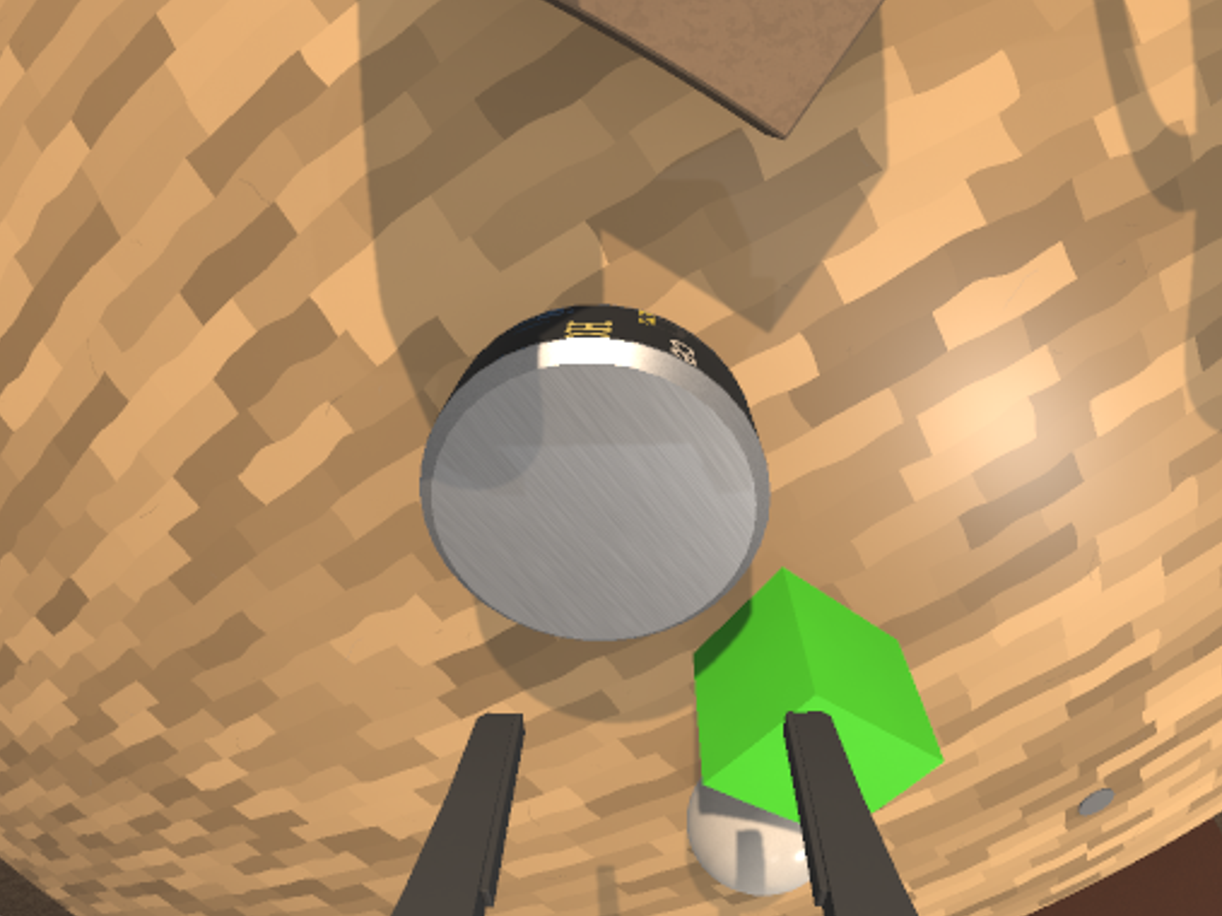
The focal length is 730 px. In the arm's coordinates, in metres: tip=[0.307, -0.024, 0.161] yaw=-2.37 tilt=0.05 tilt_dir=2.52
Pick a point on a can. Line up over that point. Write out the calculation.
Can: pixel (596, 476)
Spot straight below the gripper: (650, 520)
Gap right in the image: about -0.012 m
Gap up in the image: about 0.012 m
Image right, in the arm's axes = (cos(yaw), sin(yaw)) = (cos(-2.37), sin(-2.37)) = (-0.717, -0.697)
Image up, in the arm's axes = (-sin(yaw), cos(yaw)) = (0.697, -0.717)
Move = gap right * image right + gap up * image up = -0.012 * (-0.717, -0.697) + 0.012 * (0.697, -0.717) = (0.017, 0.000) m
Target = tip + move = (0.307, -0.024) + (0.017, 0.000) = (0.324, -0.024) m
Distance to move = sqrt(0.017^2 + 0.000^2) = 0.017 m
Lined up already (within 0.02 m)? 0.017 < 0.02, so yes
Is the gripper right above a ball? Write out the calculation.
Ball: pixel (745, 844)
Spot straight below the gripper: (650, 520)
Gap right in the image: about 0.031 m
Gap up in the image: about -0.118 m
Image right, in the arm's axes = (cos(yaw), sin(yaw)) = (cos(-2.37), sin(-2.37)) = (-0.717, -0.697)
Image up, in the arm's axes = (-sin(yaw), cos(yaw)) = (0.697, -0.717)
Move = gap right * image right + gap up * image up = 0.031 * (-0.717, -0.697) + (-0.118) * (0.697, -0.717) = (-0.104, 0.063) m
Target = tip + move = (0.307, -0.024) + (-0.104, 0.063) = (0.203, 0.039) m
Distance to move = sqrt((-0.104)^2 + 0.063^2) = 0.122 m
Lined up (within 0.02 m)? 0.122 >= 0.02, so no
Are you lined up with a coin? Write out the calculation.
Coin: pixel (1095, 801)
Spot straight below the gripper: (650, 520)
Gap right in the image: about 0.224 m
Gap up in the image: about -0.200 m
Image right, in the arm's axes = (cos(yaw), sin(yaw)) = (cos(-2.37), sin(-2.37)) = (-0.717, -0.697)
Image up, in the arm's axes = (-sin(yaw), cos(yaw)) = (0.697, -0.717)
Move = gap right * image right + gap up * image up = 0.224 * (-0.717, -0.697) + (-0.200) * (0.697, -0.717) = (-0.300, -0.013) m
Target = tip + move = (0.307, -0.024) + (-0.300, -0.013) = (0.007, -0.037) m
Distance to move = sqrt((-0.300)^2 + (-0.013)^2) = 0.300 m
Lined up (within 0.02 m)? 0.300 >= 0.02, so no
